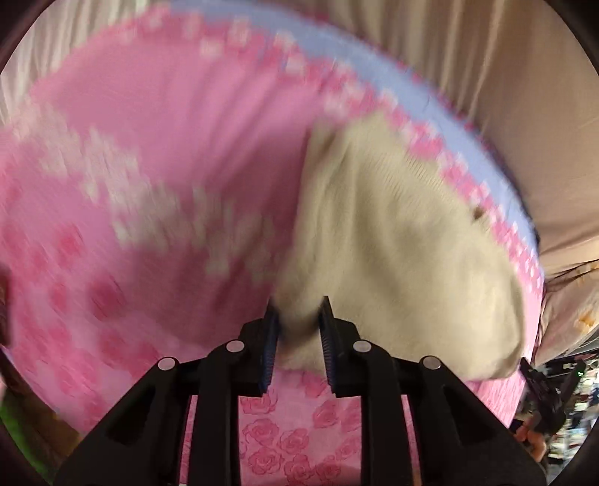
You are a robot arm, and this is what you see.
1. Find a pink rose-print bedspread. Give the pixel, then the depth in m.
(x=150, y=150), 0.17 m
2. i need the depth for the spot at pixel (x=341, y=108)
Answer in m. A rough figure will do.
0.26
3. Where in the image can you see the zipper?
No zipper in this image.
